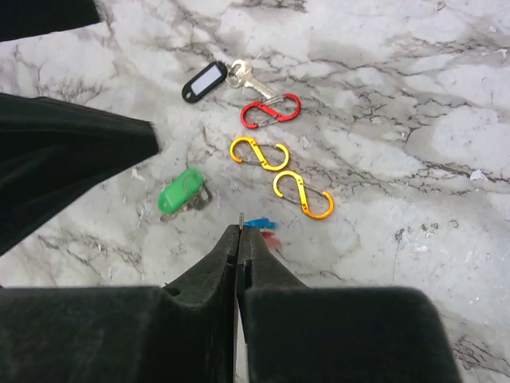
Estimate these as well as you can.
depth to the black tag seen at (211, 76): 28.2 cm
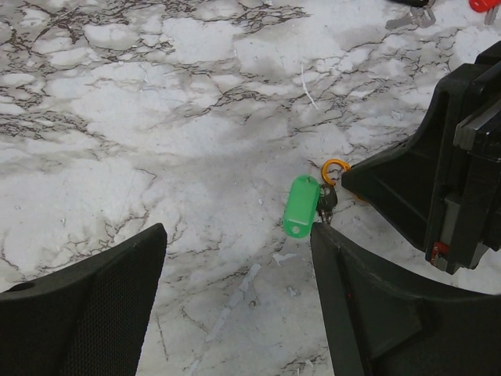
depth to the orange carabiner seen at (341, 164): 24.5 cm
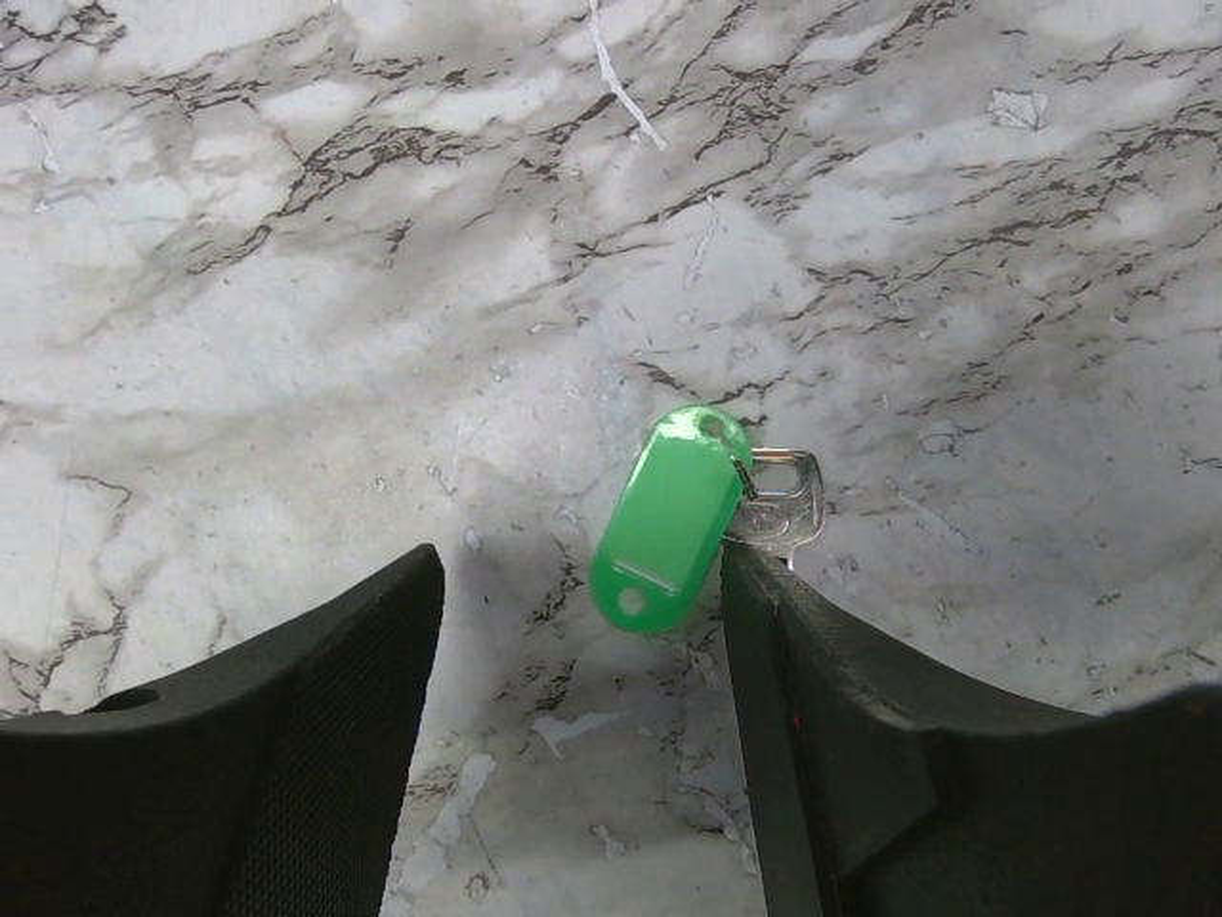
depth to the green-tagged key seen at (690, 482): 14.8 cm
